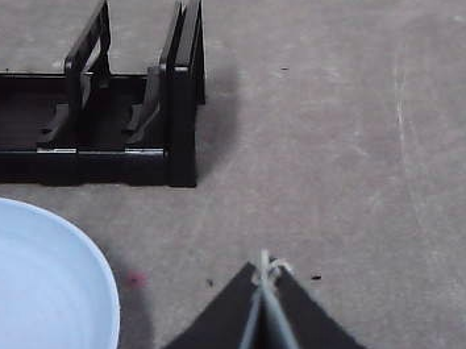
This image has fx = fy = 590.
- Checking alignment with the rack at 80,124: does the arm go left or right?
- Left
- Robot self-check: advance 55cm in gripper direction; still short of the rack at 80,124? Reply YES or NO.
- NO
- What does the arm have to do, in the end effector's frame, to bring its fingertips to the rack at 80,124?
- 11.8cm to the left / 4.2cm down / 24.5cm forward
